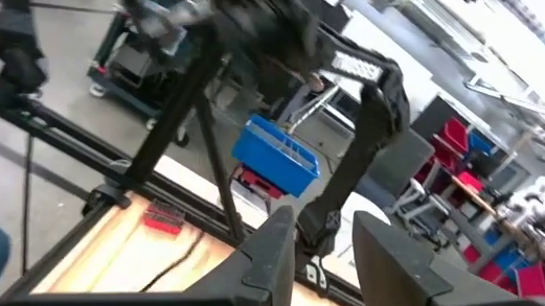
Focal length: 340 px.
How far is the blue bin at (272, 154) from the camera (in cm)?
209.6
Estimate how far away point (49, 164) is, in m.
1.570
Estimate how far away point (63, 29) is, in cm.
278.5
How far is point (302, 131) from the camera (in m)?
4.843
